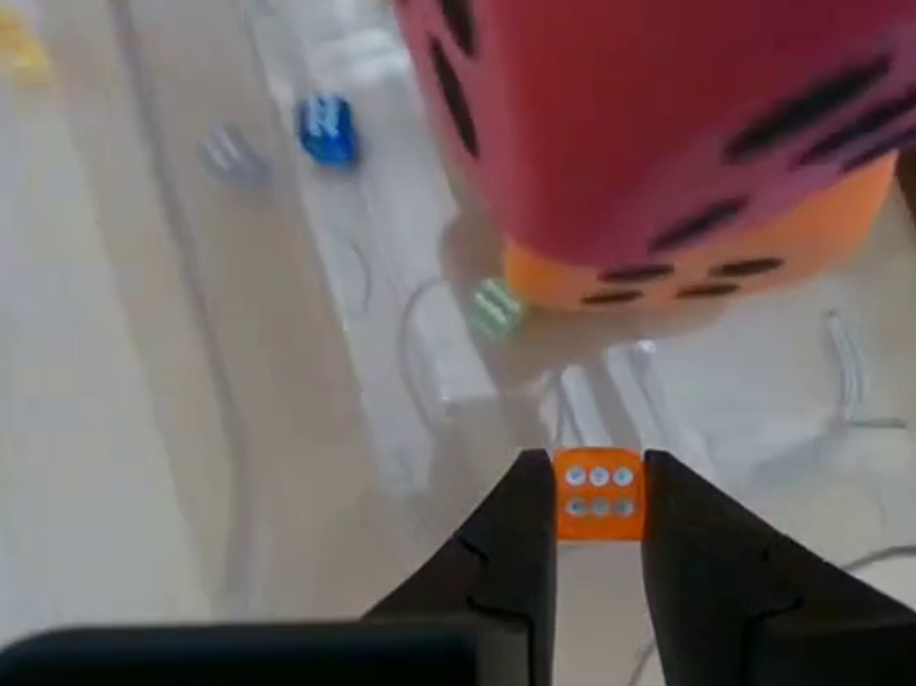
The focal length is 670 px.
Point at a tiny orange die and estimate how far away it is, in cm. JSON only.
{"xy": [598, 496], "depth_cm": 9.8}
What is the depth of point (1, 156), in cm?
19.5
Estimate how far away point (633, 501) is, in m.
0.098
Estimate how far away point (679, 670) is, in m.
0.083
